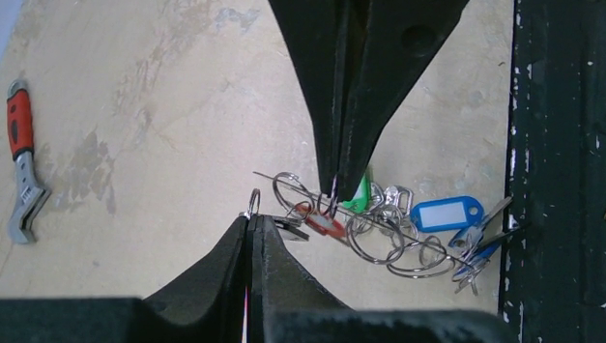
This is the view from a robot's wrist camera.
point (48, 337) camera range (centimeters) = 3.1
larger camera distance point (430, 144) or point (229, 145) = point (229, 145)
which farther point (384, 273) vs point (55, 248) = point (55, 248)
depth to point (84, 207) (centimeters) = 45.0
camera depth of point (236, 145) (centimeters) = 39.3
